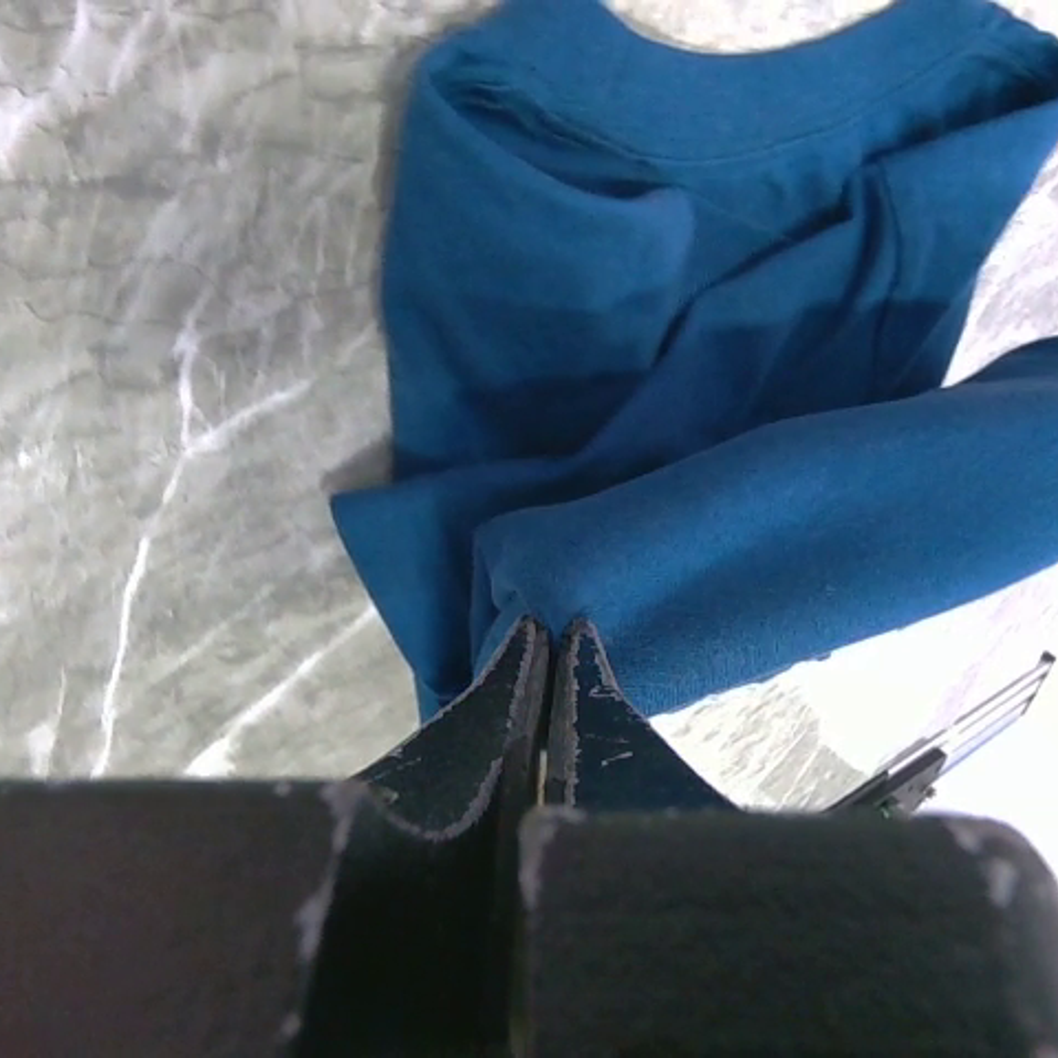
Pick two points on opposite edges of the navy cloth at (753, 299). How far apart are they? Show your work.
Actual size ≈ 14.0 cm
Endpoints: (656, 43), (881, 632)
Apparent size = √((881 − 656)² + (632 − 43)²) = 631 px
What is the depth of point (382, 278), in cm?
18.3
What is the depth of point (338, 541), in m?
0.213
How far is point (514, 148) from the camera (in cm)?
18.1
